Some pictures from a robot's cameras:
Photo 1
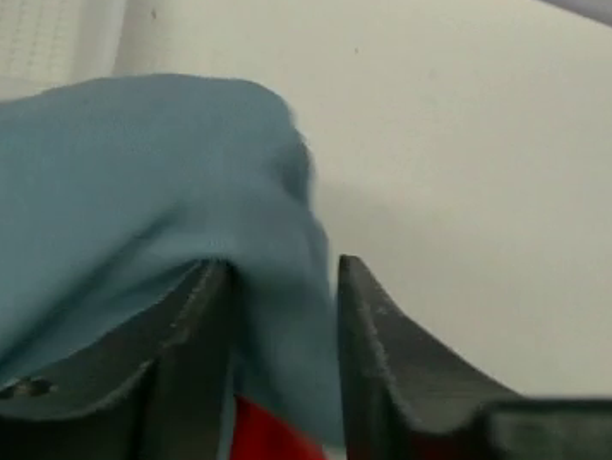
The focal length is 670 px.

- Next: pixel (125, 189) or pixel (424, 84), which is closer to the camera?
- Pixel (125, 189).
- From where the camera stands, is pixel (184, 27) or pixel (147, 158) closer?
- Pixel (147, 158).
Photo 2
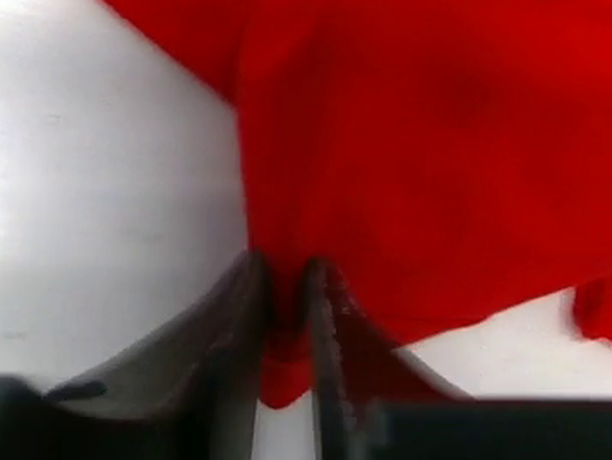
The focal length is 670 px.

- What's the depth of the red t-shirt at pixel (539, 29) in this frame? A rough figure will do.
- 14 centimeters.
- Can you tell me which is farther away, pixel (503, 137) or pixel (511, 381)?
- Pixel (511, 381).
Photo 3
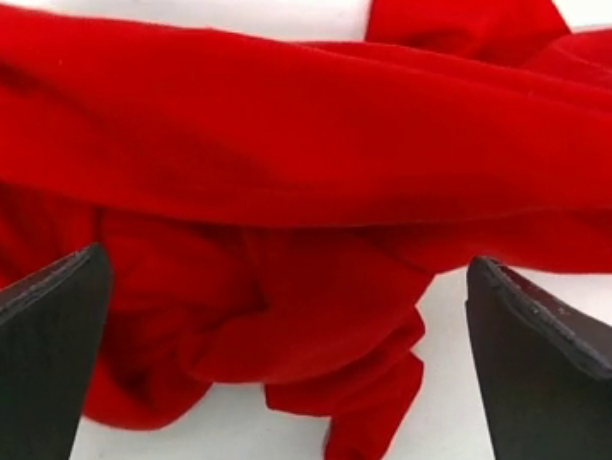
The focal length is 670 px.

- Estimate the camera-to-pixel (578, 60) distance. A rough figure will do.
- 35 centimeters.
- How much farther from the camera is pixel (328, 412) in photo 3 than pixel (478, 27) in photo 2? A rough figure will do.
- 17 centimeters.
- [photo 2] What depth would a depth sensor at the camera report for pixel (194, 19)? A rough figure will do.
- 14 centimeters.
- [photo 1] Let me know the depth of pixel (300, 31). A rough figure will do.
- 65 centimeters.
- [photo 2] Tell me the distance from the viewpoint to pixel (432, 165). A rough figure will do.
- 15 centimeters.
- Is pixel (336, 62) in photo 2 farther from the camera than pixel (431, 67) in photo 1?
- Nope.
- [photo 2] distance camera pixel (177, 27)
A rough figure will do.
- 14 centimeters.
